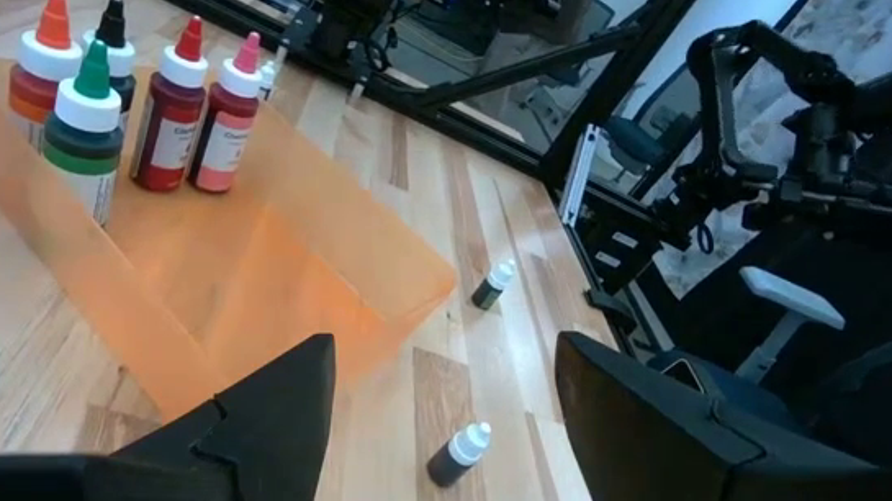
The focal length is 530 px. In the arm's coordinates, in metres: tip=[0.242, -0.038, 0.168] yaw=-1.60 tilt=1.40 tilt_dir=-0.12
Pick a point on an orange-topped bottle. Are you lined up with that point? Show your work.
Orange-topped bottle: pixel (49, 51)
Going straight down, the gripper lands: below the picture
Offset right in the picture ≈ -0.183 m
Offset up in the picture ≈ 0.205 m
Picture right, in the arm's axes = (cos(yaw), sin(yaw)) = (cos(-1.60), sin(-1.60)) = (-0.029, -1.000)
Picture up, in the arm's axes = (-sin(yaw), cos(yaw)) = (1.000, -0.029)
Move = offset right × picture right + offset up × picture up = -0.183 × (-0.029, -1.000) + 0.205 × (1.000, -0.029) = (0.210, 0.177) m
Goal = tip + move = (0.242, -0.038) + (0.210, 0.177) = (0.452, 0.139) m
Length of the move = √(0.210² + 0.177²) = 0.275 m
Lined up (within 0.02 m)? 0.275 ≥ 0.02, so no
